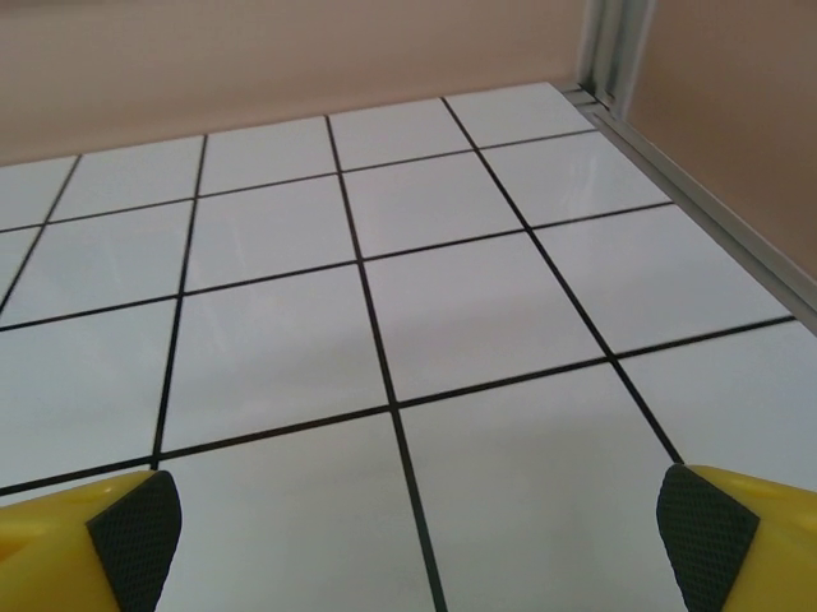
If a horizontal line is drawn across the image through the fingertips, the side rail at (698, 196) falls above it.
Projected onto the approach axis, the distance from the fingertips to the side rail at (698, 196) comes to 265 mm.
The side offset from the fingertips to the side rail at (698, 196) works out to 191 mm right.
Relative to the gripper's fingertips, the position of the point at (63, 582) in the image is lower.
